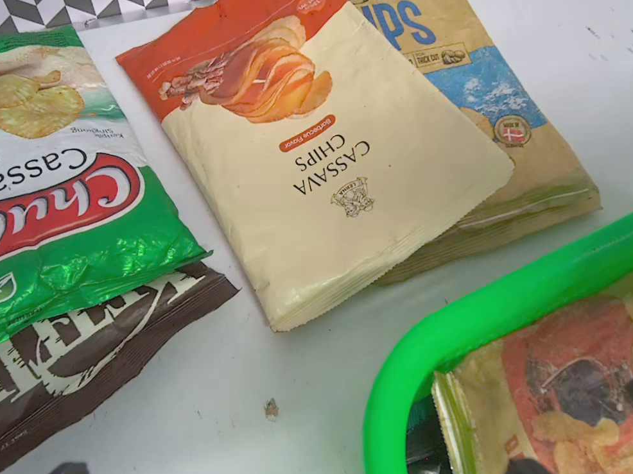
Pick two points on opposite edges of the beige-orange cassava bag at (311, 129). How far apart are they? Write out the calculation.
True size ≈ 19.0 cm
Edges: (205, 194), (413, 67)
Size in pixels = √((413 - 205)² + (194 - 67)²) = 244 px
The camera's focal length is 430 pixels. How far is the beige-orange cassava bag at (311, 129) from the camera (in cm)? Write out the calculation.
Distance = focal length · true size / size in pixels = 430 · 19.0 / 244 = 33.5 cm
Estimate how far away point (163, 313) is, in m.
0.268
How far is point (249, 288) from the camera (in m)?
0.311
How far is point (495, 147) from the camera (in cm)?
30.4
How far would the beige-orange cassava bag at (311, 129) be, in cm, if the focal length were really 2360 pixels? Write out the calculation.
Distance = focal length · true size / size in pixels = 2360 · 19.0 / 244 = 183.8 cm
